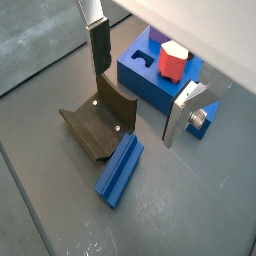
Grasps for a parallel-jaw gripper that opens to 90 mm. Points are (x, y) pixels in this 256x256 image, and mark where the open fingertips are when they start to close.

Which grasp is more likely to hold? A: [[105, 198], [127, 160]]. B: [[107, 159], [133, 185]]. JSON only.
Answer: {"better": "B", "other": "too_narrow"}

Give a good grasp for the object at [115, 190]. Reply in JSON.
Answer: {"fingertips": [[106, 159], [135, 183]]}

